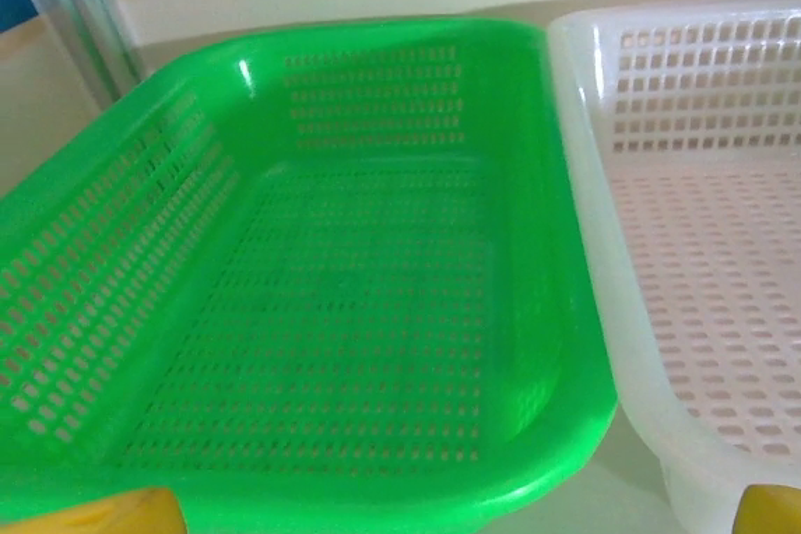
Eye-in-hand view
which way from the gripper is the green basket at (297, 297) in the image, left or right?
left
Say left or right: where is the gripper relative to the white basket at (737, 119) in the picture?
left
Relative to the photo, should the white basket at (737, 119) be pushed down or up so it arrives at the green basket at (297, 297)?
down
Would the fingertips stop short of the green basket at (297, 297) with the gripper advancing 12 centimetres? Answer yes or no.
Yes.
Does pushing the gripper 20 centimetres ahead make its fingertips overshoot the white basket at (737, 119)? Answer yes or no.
No.
